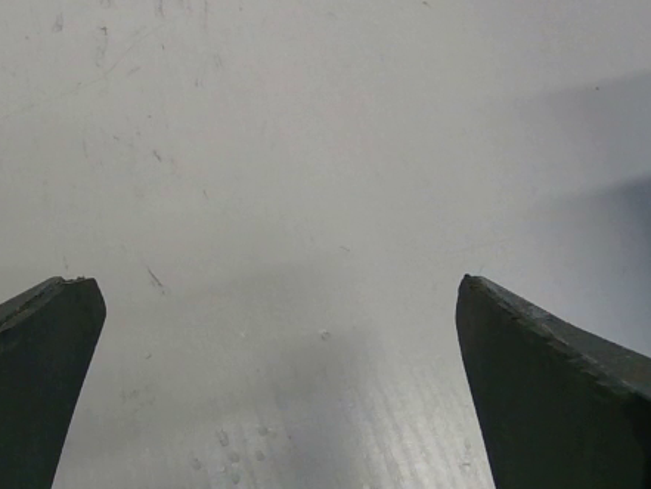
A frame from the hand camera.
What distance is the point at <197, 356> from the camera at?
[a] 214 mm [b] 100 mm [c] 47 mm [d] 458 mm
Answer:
a
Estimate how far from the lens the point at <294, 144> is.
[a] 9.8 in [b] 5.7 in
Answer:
a
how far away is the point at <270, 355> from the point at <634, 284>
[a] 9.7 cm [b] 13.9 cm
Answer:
b
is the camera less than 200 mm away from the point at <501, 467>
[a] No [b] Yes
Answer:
b
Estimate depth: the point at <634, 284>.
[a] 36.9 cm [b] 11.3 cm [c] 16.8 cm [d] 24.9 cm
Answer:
d
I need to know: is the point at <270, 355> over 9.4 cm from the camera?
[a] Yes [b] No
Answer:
a
